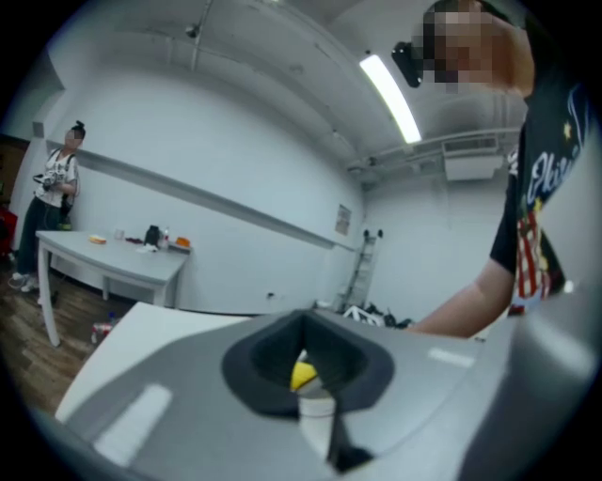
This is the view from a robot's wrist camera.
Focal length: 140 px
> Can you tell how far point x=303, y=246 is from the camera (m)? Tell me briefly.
The z-distance from the camera to point x=303, y=246 is 2.42m.
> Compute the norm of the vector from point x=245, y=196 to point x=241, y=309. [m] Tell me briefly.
The Euclidean distance from point x=245, y=196 to point x=241, y=309 measures 1.54m.
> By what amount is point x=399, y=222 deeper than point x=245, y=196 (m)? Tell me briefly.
Along the optical axis, point x=399, y=222 is offset behind point x=245, y=196 by 1.02m.
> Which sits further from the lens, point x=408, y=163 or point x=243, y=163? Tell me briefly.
From the camera's viewpoint, the farther of point x=243, y=163 and point x=408, y=163 is point x=408, y=163.
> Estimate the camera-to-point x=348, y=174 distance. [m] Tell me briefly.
The camera is separated from point x=348, y=174 by 2.97m.
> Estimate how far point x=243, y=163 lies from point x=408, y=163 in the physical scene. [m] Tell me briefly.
The actual distance between point x=408, y=163 and point x=243, y=163 is close to 2.89m.
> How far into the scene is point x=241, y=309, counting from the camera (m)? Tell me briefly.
The camera is separated from point x=241, y=309 by 1.80m.
